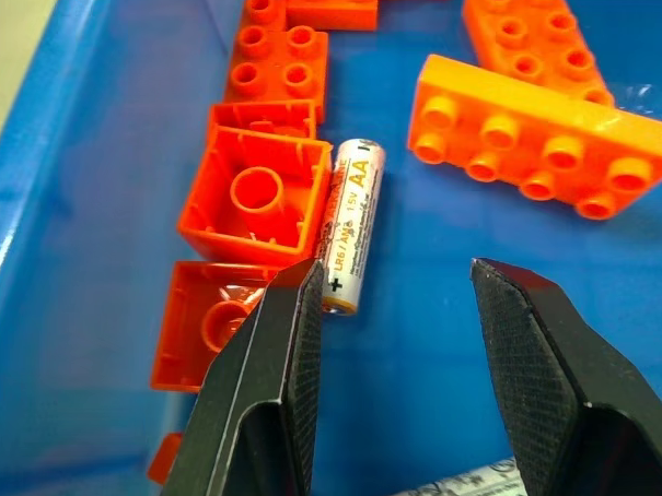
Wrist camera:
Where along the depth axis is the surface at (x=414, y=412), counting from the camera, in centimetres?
10.4 centimetres.
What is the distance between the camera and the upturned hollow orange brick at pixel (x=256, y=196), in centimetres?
11.6 centimetres.
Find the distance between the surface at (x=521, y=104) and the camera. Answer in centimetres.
10.7 centimetres.
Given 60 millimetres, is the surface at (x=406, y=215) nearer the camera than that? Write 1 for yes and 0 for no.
0
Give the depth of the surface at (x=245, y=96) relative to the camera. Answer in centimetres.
13.1 centimetres.
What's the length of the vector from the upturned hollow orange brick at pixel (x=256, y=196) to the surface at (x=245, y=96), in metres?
0.036 metres.
